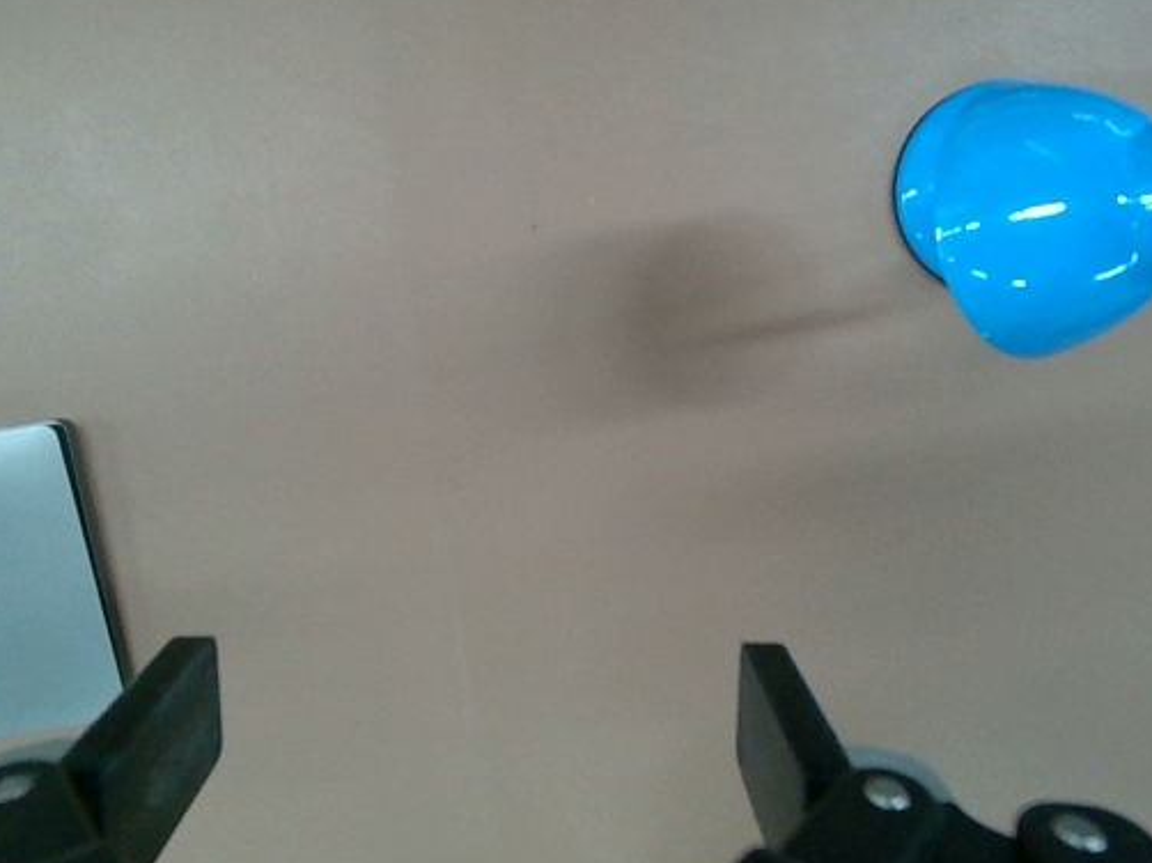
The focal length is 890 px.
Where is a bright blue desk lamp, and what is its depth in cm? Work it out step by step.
Position in the image: (1045, 230)
Opposite edges: (1083, 90), (1083, 343)
Span in the image = 343 - 90 = 253 px
Real span ≈ 10.3 cm
Depth = focal length × real span / span in the image = 890 × 10.3 / 253 = 36.2 cm
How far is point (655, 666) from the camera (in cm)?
62.7
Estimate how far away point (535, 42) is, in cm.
57.3
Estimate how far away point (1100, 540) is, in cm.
62.8
